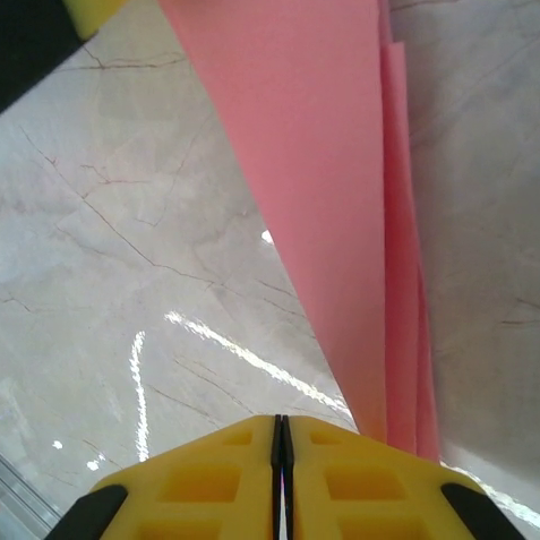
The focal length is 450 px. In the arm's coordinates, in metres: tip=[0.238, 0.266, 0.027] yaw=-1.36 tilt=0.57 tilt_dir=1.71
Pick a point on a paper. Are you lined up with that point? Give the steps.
Paper: pixel (314, 166)
Going straight down, the gripper lands at: (322, 388)
Error right in the image ≈ -0.003 m
Error up in the image ≈ 0.054 m
Image right, in the arm's axes = (cos(yaw), sin(yaw)) = (cos(-1.36), sin(-1.36)) = (0.209, -0.978)
Image up, in the arm's axes = (-sin(yaw), cos(yaw)) = (0.978, 0.209)
Move = error right × image right + error up × image up = -0.003 × (0.209, -0.978) + 0.054 × (0.978, 0.209) = (0.052, 0.014) m
Target = tip + move = (0.238, 0.266) + (0.052, 0.014) = (0.290, 0.280) m
Length of the move = √(0.052² + 0.014²) = 0.054 m
Lined up (within 0.02 m)? 0.054 ≥ 0.02, so no
